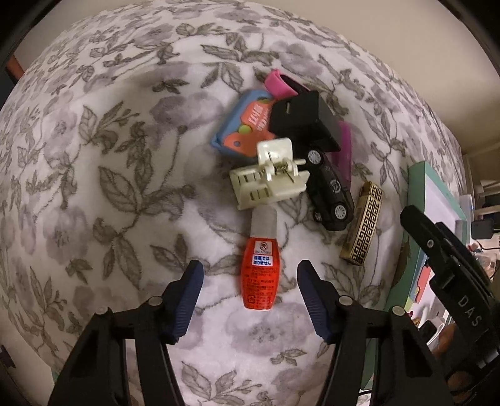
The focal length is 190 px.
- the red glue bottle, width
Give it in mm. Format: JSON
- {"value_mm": 25}
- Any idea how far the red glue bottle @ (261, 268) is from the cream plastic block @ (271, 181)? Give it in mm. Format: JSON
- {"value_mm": 58}
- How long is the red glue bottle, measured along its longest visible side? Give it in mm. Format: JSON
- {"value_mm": 75}
